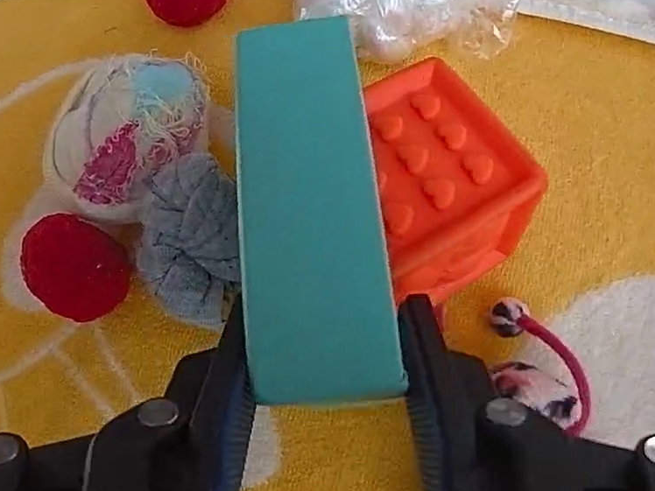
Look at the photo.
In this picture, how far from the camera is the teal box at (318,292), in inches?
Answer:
It's roughly 4.0 in from the lens.
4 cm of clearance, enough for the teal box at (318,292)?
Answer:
Yes
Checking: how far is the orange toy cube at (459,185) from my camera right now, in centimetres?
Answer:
13.4 cm.
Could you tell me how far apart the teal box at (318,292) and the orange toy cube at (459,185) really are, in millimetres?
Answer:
~52 mm
